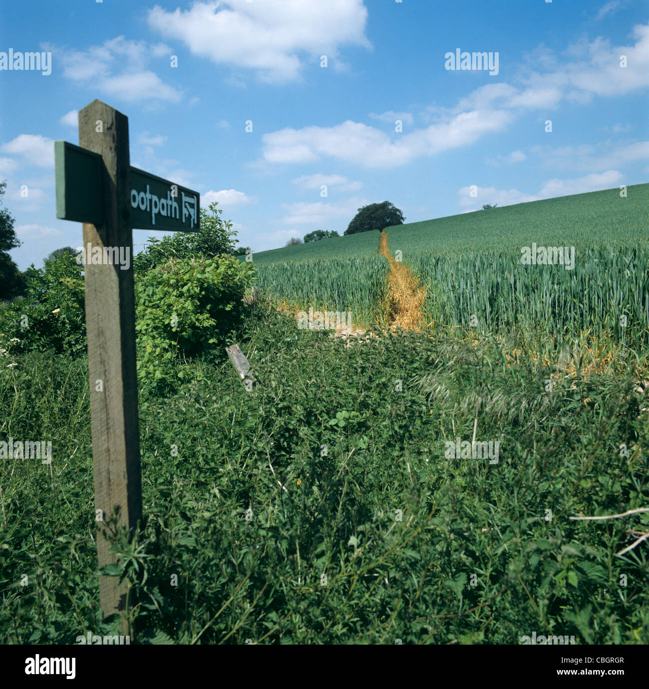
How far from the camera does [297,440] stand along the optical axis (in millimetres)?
3793

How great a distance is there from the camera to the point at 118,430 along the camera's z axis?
194cm

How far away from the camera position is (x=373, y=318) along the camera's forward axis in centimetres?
1029

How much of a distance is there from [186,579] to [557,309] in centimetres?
602

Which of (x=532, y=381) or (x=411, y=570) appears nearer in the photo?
(x=411, y=570)

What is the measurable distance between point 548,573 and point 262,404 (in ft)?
8.39

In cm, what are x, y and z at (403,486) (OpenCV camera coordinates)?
(55, 98, 315)

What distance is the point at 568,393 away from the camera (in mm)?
3850

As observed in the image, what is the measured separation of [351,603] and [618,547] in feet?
5.13

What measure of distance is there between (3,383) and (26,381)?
24 cm

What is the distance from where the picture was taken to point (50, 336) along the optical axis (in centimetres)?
830

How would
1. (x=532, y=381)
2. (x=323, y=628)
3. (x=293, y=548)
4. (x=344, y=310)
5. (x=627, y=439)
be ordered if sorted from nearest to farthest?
1. (x=323, y=628)
2. (x=293, y=548)
3. (x=627, y=439)
4. (x=532, y=381)
5. (x=344, y=310)

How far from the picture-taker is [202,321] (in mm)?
7188

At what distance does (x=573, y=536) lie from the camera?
2441 mm

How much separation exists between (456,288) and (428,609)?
6486 mm

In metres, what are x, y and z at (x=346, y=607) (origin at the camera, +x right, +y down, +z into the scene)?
(0.09, 1.07, 1.86)

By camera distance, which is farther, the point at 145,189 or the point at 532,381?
the point at 532,381

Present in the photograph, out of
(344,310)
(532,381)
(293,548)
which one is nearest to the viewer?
(293,548)

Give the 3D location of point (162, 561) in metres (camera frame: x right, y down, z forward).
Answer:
(-0.68, 0.91, 1.92)

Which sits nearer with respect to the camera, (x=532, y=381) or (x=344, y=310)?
(x=532, y=381)

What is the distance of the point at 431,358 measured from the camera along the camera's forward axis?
5.32m

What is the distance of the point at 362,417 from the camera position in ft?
13.6
